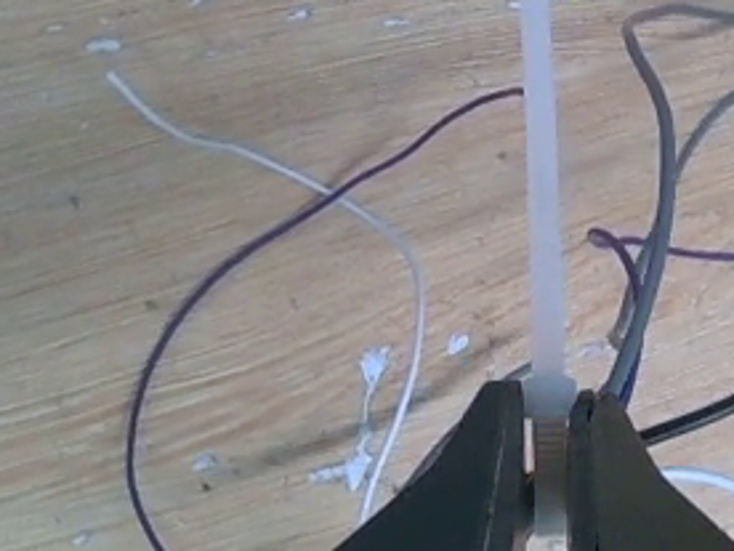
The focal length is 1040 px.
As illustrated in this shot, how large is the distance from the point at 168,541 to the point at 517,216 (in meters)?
0.129

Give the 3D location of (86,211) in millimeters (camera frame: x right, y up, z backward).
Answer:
(-72, 17, -291)

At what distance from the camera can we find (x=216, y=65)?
0.975ft

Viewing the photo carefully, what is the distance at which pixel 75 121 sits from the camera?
0.293 meters

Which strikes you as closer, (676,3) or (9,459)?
(9,459)

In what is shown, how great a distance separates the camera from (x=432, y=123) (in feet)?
0.982

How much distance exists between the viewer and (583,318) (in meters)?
0.297

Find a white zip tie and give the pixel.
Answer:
(535, 54)

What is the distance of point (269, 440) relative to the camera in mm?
288

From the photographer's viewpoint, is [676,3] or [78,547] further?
[676,3]

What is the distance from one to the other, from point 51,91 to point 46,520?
0.112 m

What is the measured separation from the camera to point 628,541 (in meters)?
0.086

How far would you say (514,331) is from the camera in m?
0.295

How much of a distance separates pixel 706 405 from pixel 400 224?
10.4 centimetres

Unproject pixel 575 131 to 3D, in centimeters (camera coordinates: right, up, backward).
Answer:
(6.1, 4.2, -30.2)

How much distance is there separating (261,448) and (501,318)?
2.94 inches

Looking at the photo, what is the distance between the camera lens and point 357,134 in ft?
0.977
